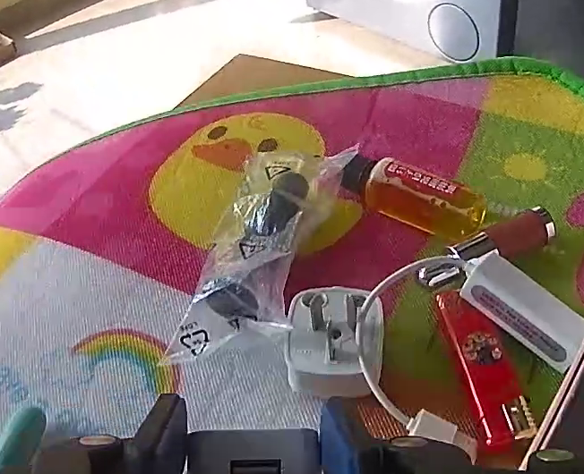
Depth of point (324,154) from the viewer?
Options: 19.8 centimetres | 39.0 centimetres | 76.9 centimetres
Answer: 39.0 centimetres
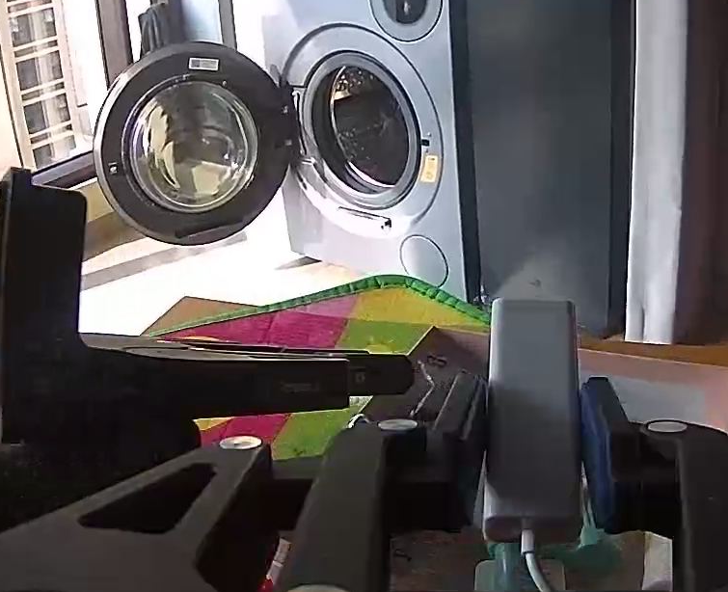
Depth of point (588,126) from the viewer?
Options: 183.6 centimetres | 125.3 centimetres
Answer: 125.3 centimetres
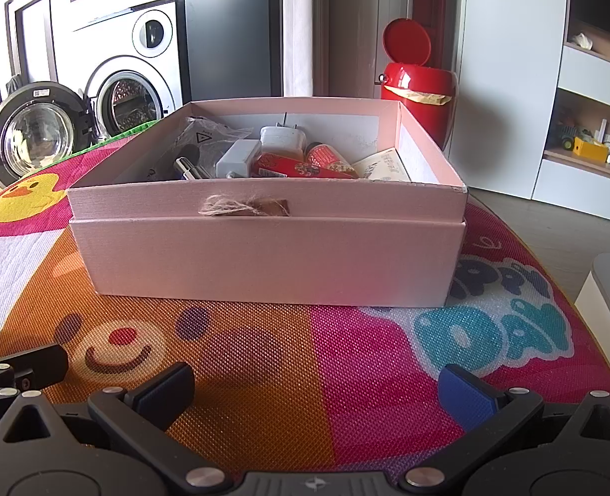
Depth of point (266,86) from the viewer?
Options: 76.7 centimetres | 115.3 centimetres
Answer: 115.3 centimetres
